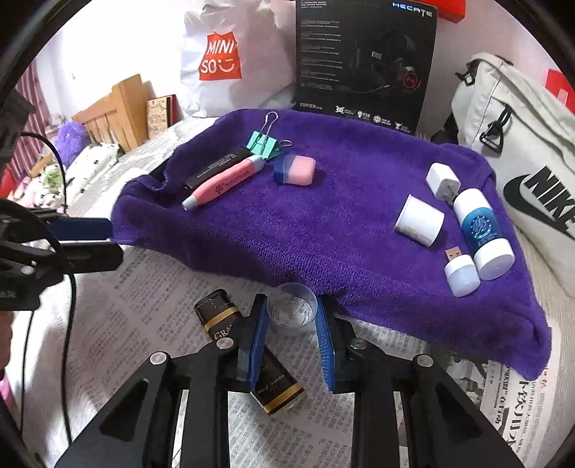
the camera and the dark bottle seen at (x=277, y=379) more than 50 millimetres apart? Yes
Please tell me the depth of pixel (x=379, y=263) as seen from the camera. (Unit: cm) About 14.0 centimetres.
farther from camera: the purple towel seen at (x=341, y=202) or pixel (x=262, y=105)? My answer is pixel (x=262, y=105).
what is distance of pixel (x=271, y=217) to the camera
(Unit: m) The depth is 0.168 metres.
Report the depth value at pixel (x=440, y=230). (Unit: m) It's roughly 0.159 metres from the lens.
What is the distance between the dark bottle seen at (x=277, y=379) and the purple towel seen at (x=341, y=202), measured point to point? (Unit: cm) It comes to 14.1 centimetres.
